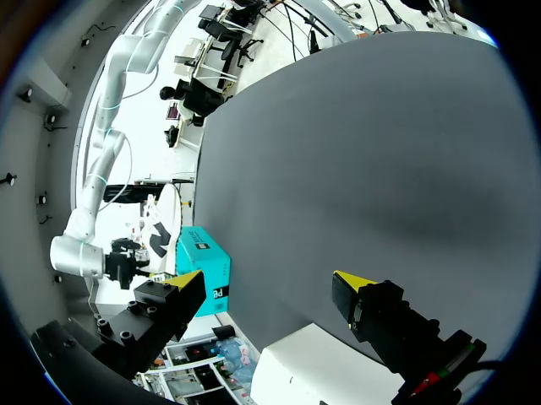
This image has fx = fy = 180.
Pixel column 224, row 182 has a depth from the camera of 0.722 m.
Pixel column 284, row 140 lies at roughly 0.441 m from the camera.
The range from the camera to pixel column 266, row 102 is 0.510 m.
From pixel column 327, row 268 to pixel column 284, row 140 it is 0.327 m.
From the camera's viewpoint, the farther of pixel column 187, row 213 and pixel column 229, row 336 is pixel column 187, row 213.
